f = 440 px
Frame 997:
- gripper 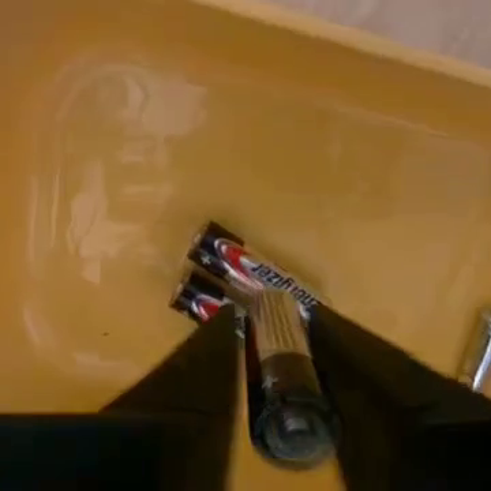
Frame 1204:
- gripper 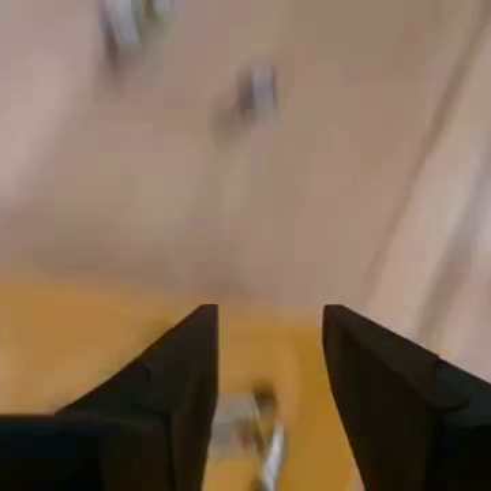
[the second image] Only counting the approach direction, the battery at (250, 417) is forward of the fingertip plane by 0.10 m.
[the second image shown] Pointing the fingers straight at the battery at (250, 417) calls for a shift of 0.00 m left and 0.11 m down.
